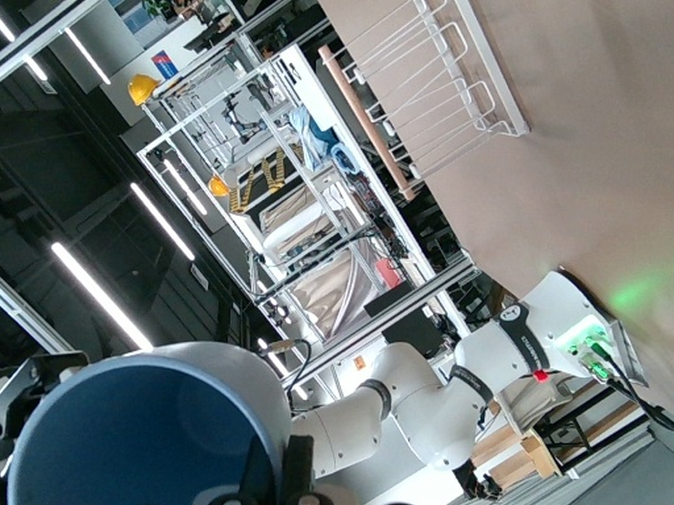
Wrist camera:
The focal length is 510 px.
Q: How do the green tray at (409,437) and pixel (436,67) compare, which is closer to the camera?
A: Not in the image.
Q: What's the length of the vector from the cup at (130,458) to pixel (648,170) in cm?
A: Roughly 55.9cm.
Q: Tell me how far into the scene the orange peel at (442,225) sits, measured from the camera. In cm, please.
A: No orange peel in this image.
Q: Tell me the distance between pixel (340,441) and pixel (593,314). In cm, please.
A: Roughly 47.2cm.
